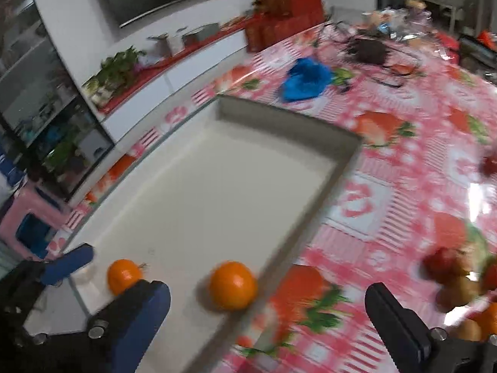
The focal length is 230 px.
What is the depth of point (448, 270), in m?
0.143
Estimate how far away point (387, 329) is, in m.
0.080
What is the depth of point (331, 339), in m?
0.148
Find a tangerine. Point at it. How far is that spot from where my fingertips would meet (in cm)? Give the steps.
Where the fingertips would meet: at (267, 280), depth ≈ 12.9 cm
Tangerine: at (233, 285), depth ≈ 14.8 cm
Forward = object depth - fingertip depth = 14.8 - 12.9 = 1.9 cm
Right of the fingertips ≈ -2.3 cm
Down from the fingertips ≈ 0.9 cm
Straight-line distance = √(forward² + right² + down²) = √(1.9² + (-2.3)² + 0.9²) = 3.1 cm
